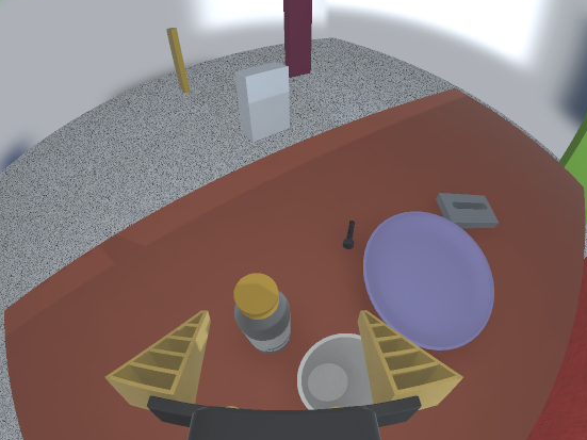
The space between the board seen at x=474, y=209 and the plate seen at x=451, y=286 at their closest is 0.6cm.
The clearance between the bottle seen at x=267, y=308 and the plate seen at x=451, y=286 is 9.5cm.
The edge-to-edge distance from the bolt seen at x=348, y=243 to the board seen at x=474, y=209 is 16.2cm.
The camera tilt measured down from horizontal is 52°.
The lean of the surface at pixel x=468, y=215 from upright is 90°.
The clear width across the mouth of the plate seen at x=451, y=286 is 19.5cm.
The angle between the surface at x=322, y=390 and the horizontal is 0°.
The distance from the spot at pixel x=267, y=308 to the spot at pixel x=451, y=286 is 26.9cm.
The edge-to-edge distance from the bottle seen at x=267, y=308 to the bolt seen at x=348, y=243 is 12.4cm.
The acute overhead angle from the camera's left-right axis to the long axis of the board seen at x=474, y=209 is 0°.
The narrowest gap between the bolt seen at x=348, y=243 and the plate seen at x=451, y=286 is 1.7cm.
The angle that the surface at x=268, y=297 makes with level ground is 1°.
